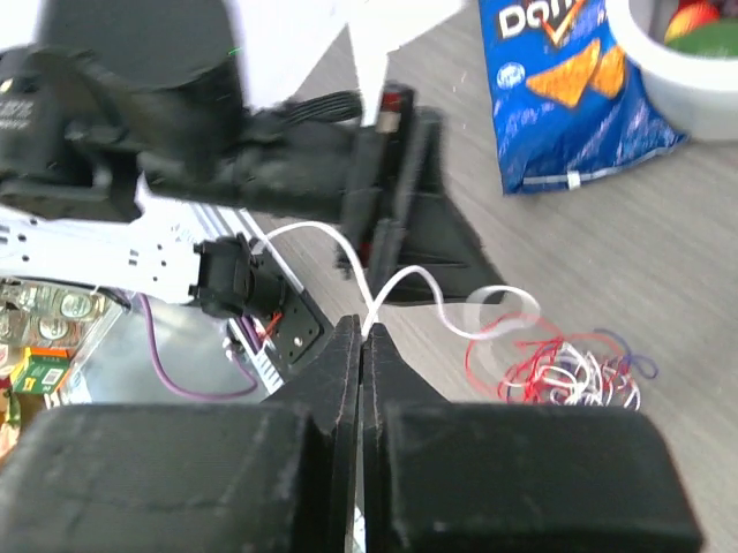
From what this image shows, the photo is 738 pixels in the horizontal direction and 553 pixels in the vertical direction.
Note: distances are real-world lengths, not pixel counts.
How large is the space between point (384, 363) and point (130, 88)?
13.0 cm

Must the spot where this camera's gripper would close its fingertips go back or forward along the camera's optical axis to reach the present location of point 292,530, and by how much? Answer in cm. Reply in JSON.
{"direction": "back", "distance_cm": 11.2}

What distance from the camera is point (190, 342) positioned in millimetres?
699

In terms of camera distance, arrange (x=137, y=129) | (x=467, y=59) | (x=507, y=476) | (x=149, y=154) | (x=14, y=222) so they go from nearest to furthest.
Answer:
(x=507, y=476) < (x=137, y=129) < (x=149, y=154) < (x=14, y=222) < (x=467, y=59)

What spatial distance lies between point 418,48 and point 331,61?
14.9 centimetres

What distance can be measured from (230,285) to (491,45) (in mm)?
402

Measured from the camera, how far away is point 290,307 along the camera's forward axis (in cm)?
60.4

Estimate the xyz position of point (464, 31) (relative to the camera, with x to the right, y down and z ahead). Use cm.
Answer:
(11.7, -30.8, 56.4)

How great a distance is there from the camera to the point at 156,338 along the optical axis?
0.746 m

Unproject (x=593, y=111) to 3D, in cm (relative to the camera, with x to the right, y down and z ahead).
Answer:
(21.3, -15.8, 43.0)

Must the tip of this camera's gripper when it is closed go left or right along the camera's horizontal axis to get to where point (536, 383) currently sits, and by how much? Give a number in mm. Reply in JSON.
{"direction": "right", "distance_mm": 161}

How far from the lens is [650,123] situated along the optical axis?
0.392 m

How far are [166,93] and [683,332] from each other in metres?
0.418

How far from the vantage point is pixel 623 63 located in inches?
16.77

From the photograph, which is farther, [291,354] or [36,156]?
[291,354]

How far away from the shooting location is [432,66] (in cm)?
57.7

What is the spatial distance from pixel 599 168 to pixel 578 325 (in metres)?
0.151

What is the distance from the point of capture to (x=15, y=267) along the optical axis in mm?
386

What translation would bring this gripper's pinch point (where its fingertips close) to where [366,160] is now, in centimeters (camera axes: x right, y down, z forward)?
(0.1, -7.2, 6.3)

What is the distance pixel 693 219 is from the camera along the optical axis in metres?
0.392

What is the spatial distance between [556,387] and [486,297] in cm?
21.7

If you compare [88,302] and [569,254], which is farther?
[88,302]

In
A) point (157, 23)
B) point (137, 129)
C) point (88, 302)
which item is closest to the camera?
point (157, 23)

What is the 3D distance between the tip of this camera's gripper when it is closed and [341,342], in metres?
0.030

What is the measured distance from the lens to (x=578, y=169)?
0.440m

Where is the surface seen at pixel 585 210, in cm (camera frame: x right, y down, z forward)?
(21.1, -6.5, 44.1)
